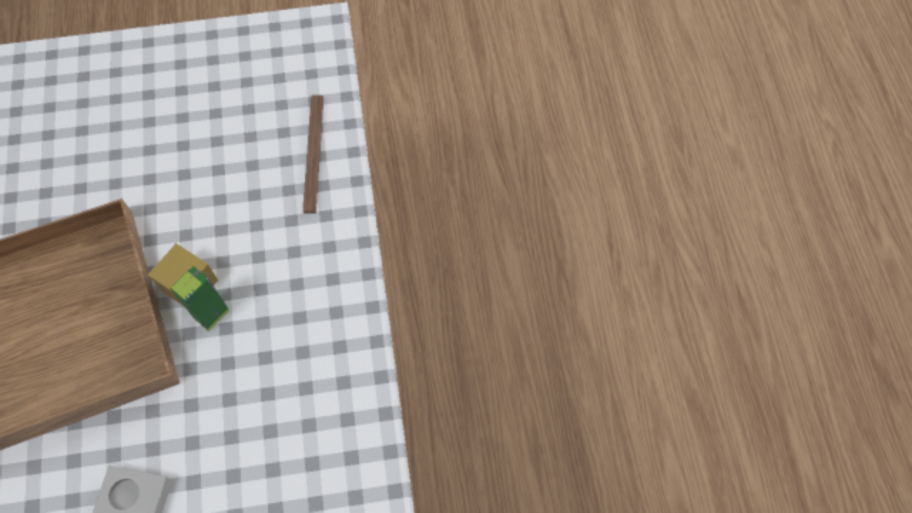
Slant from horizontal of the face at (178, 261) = 0°
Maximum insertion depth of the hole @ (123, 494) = 0.7 cm
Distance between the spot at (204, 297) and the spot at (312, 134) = 20.5 cm
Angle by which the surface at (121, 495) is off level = 1°
